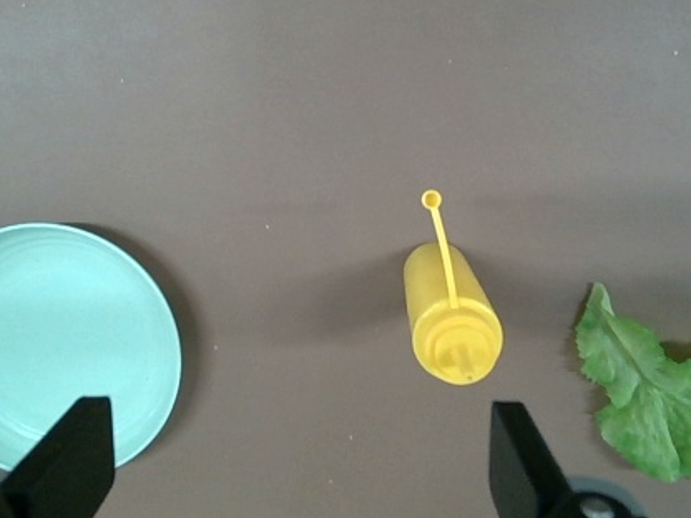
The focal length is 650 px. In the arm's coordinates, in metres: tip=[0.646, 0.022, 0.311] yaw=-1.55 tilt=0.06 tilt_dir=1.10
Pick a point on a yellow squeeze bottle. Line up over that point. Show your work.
Yellow squeeze bottle: pixel (457, 336)
Going straight down, the gripper lands at: (351, 225)
Offset right in the image ≈ 0.058 m
Offset up in the image ≈ -0.034 m
Image right, in the arm's axes = (cos(yaw), sin(yaw)) = (cos(-1.55), sin(-1.55)) = (0.021, -1.000)
Image up, in the arm's axes = (-sin(yaw), cos(yaw)) = (1.000, 0.021)
Move = offset right * image right + offset up * image up = 0.058 * (0.021, -1.000) + (-0.034) * (1.000, 0.021) = (-0.033, -0.059) m
New position = tip + move = (0.646, 0.022) + (-0.033, -0.059) = (0.613, -0.037) m
Length of the move = sqrt((-0.033)^2 + (-0.059)^2) = 0.068 m
Lined up already (within 0.02 m)? 0.068 >= 0.02, so no
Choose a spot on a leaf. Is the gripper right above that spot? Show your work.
Leaf: pixel (680, 419)
Going straight down, the gripper lands at: (351, 225)
Offset right in the image ≈ 0.241 m
Offset up in the image ≈ -0.146 m
Image right, in the arm's axes = (cos(yaw), sin(yaw)) = (cos(-1.55), sin(-1.55)) = (0.021, -1.000)
Image up, in the arm's axes = (-sin(yaw), cos(yaw)) = (1.000, 0.021)
Move = offset right * image right + offset up * image up = 0.241 * (0.021, -1.000) + (-0.146) * (1.000, 0.021) = (-0.141, -0.244) m
New position = tip + move = (0.646, 0.022) + (-0.141, -0.244) = (0.505, -0.222) m
Length of the move = sqrt((-0.141)^2 + (-0.244)^2) = 0.282 m
Lined up (within 0.02 m)? 0.282 >= 0.02, so no
